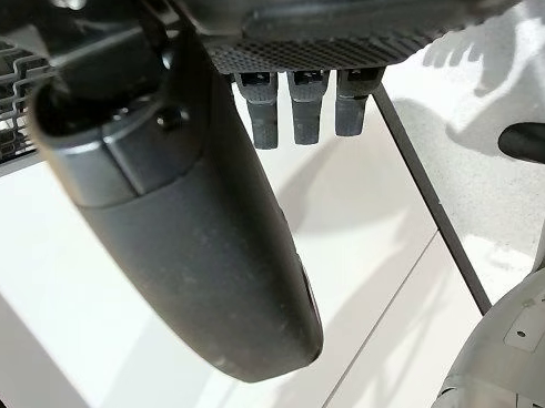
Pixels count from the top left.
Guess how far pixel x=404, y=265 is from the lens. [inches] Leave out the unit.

25.3

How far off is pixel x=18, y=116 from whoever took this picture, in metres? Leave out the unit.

0.331

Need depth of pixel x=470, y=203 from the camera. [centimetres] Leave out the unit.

75.8

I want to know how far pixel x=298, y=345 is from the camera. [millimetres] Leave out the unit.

86

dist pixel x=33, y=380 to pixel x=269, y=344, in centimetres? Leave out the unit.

28.4

